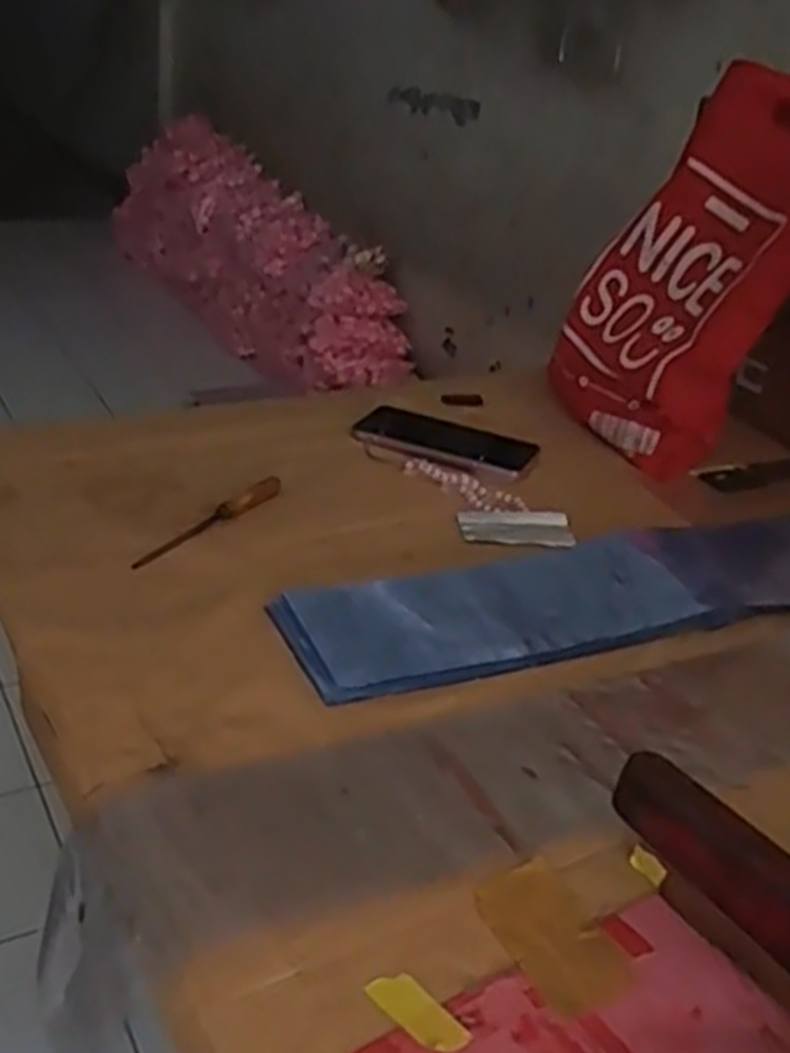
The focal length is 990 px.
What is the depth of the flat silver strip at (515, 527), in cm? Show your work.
Edge pixels: (458, 527), (571, 530)
True span ≈ 9.1 cm
Apparent span = sqrt((571 - 458)^2 + (530 - 527)^2) = 113 px
Depth = focal length * true span / apparent span = 990 * 9.1 / 113 = 79.7 cm
